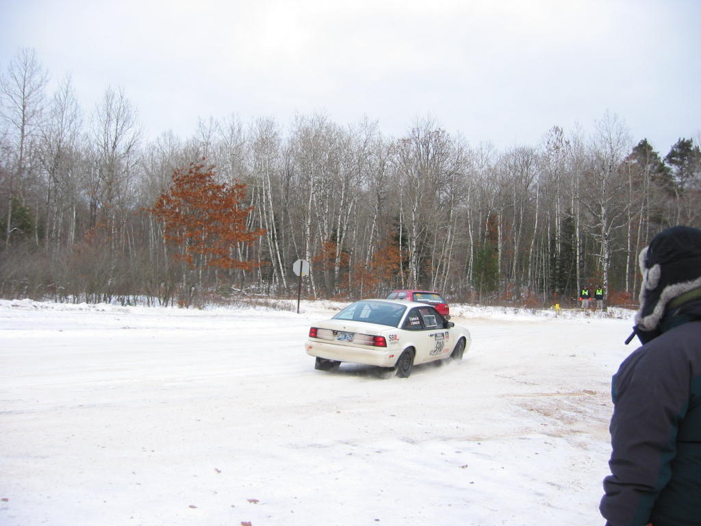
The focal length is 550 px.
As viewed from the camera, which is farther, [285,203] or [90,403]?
[285,203]

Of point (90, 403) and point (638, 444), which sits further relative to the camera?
point (90, 403)

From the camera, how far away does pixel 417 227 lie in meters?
44.2

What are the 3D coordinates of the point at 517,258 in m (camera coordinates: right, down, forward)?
(20.49, -0.54, 67.88)

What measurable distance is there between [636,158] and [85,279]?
5113 cm

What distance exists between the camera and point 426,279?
53312 millimetres

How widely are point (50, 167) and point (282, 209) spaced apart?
21.9 metres

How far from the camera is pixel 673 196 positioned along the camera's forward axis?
197 feet

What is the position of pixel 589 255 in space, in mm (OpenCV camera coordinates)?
(27615, -832, 64188)

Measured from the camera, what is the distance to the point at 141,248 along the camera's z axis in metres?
27.8

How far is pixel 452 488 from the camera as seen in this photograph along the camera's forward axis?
5.11 meters

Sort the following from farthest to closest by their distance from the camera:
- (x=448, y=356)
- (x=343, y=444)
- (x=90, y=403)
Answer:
1. (x=448, y=356)
2. (x=90, y=403)
3. (x=343, y=444)

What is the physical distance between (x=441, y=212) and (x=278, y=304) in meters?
21.7

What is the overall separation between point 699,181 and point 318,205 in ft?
120

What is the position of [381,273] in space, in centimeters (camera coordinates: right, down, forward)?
(247, 84, 4400)

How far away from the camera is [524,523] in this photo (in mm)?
4480

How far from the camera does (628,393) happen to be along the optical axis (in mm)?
2270

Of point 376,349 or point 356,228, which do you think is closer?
point 376,349

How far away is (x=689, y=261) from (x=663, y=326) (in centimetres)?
30

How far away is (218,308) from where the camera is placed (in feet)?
91.0

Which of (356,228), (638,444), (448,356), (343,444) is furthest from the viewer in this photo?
(356,228)

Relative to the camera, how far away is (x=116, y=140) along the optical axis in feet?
166

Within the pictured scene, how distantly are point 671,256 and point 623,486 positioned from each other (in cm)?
101
